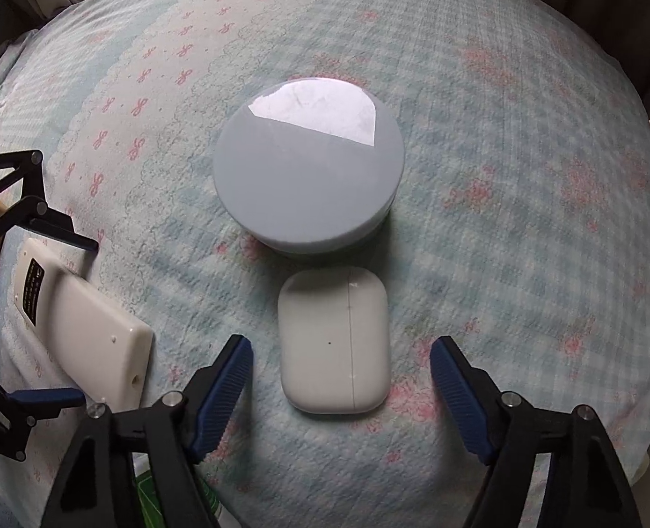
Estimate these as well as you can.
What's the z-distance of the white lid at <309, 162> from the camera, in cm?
The white lid at <309, 162> sits about 8.8 cm away.
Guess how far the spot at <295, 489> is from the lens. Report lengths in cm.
Its depth is about 9.7 cm.
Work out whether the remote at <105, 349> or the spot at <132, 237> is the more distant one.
The spot at <132, 237> is deeper.
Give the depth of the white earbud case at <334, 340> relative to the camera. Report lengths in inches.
Somewhere near 3.9 in.
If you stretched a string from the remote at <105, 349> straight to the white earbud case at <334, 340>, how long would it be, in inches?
Close to 4.4 in.
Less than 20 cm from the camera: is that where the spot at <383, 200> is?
Yep
